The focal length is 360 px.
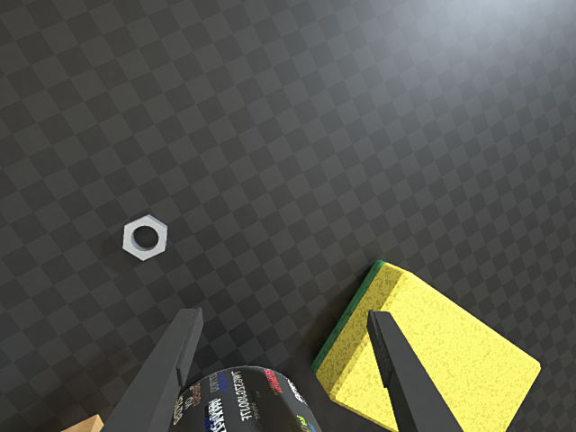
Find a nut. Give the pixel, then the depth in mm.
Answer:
(139, 248), 148 mm

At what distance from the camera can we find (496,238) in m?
0.205

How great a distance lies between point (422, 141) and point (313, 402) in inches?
5.79

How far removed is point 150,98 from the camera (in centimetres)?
14.9

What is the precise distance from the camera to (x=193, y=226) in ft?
0.522

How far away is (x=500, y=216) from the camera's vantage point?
20.5cm

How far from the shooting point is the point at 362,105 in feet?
0.574

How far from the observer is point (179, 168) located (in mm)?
155

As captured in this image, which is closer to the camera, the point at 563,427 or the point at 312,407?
the point at 312,407

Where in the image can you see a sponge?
[443,346]

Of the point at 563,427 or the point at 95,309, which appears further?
the point at 563,427

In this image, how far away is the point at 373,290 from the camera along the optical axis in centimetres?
17.2

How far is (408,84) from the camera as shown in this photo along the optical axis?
0.180 m

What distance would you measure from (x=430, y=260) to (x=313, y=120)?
10.0 cm

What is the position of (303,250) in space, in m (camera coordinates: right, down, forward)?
(0.008, 0.017, 0.174)

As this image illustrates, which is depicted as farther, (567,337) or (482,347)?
(567,337)

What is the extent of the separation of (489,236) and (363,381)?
112 millimetres

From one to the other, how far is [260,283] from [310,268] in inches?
1.03

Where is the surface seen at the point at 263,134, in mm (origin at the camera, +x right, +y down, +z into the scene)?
(-11, -37, 163)
